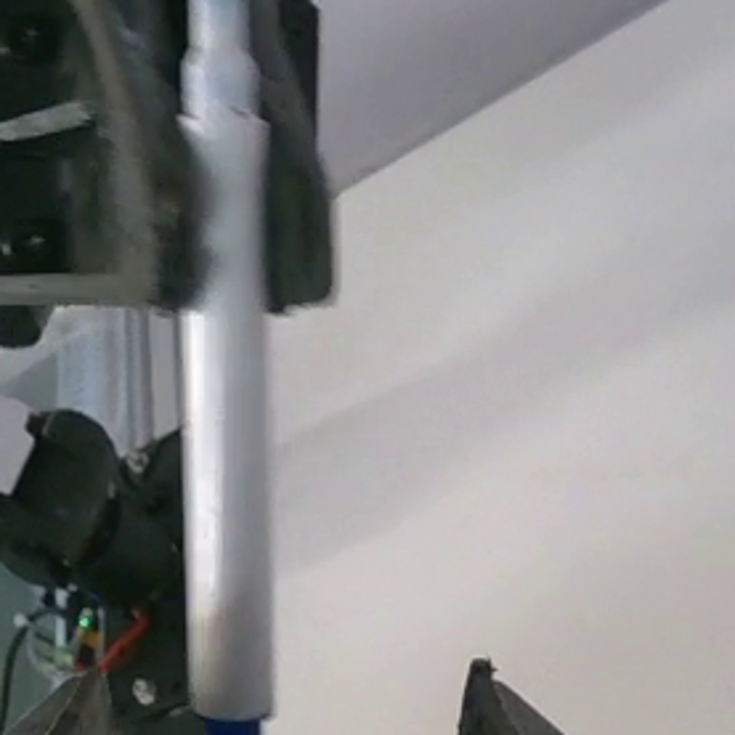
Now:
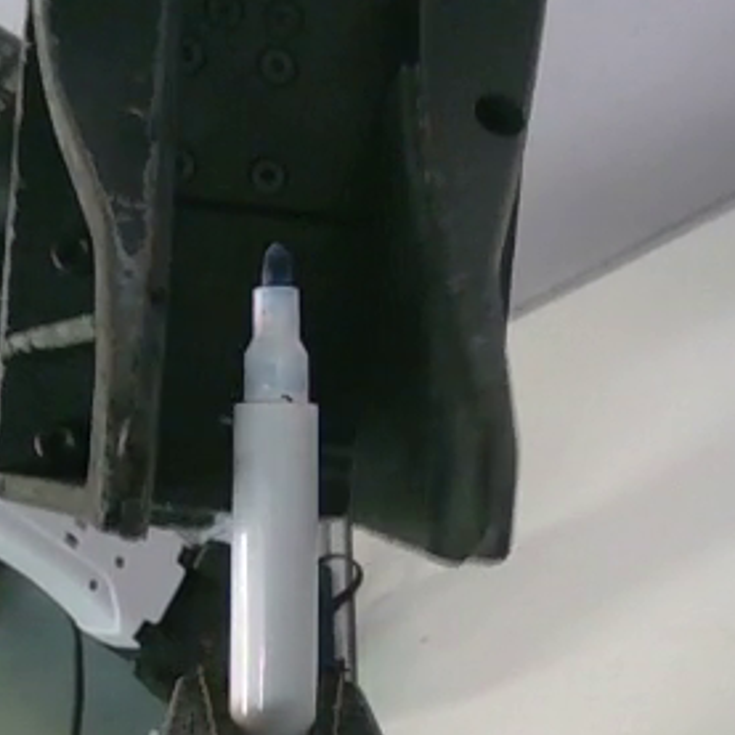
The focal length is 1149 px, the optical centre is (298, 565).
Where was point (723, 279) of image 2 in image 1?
[564, 127]
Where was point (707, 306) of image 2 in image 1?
[549, 154]
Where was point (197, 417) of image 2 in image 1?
moved
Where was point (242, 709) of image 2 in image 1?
moved
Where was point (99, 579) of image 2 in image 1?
out of view
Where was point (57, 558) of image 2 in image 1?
out of view
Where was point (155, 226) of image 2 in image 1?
moved
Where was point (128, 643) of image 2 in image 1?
out of view
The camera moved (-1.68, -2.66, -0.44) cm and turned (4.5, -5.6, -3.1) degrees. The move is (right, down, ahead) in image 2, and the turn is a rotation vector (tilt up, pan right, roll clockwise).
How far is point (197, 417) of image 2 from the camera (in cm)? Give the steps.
In image 1: it moved, so can't triangulate
Depth by eye ≈ 18.3 cm
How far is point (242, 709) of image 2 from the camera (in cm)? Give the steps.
In image 1: it moved, so can't triangulate
Depth by eye ≈ 11.6 cm
